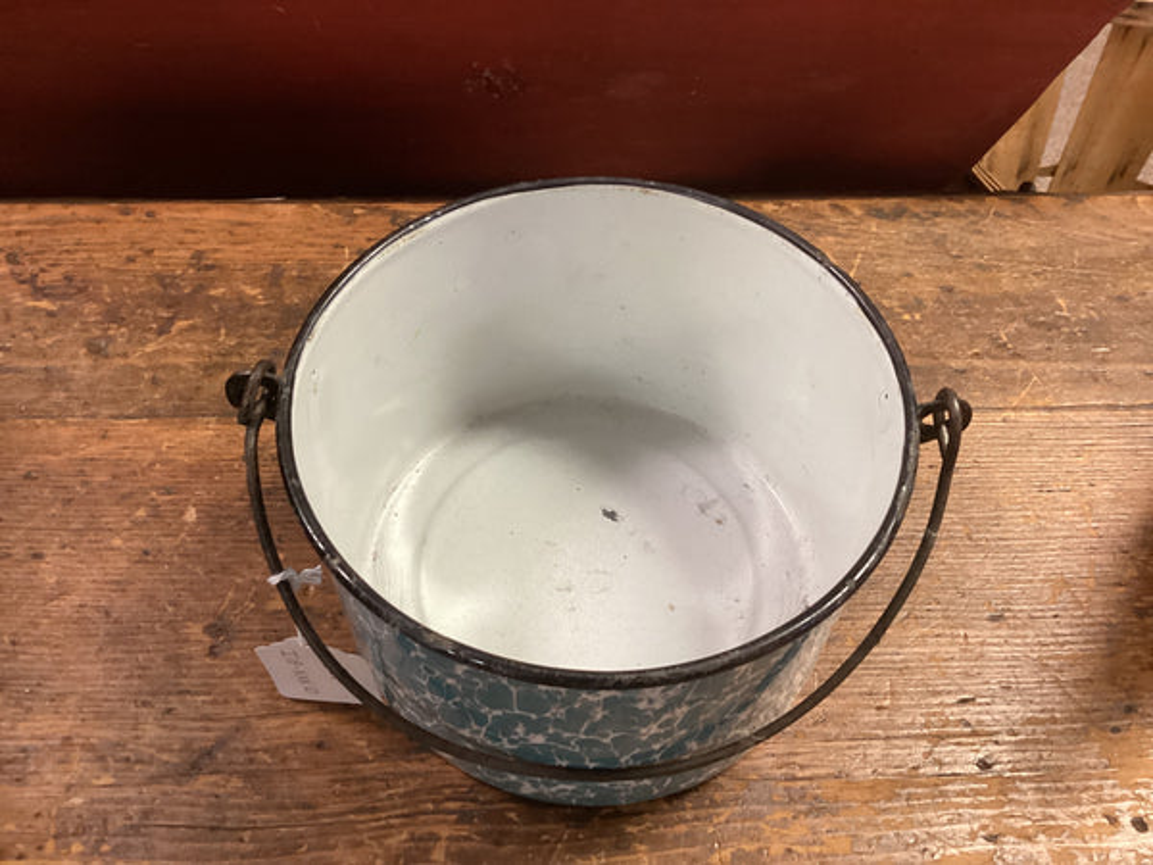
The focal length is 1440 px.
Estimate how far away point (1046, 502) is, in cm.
60.9
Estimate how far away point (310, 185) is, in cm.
77.1
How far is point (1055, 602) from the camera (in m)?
0.583
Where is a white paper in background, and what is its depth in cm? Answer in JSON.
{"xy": [312, 671], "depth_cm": 53.7}
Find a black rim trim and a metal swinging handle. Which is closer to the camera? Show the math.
Black rim trim: pixel (577, 673), depth ≈ 41.9 cm
Metal swinging handle: pixel (260, 406), depth ≈ 48.5 cm
Compare the depths: 41.9 < 48.5
Answer: black rim trim
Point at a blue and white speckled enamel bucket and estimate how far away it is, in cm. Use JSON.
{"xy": [594, 479], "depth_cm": 62.8}
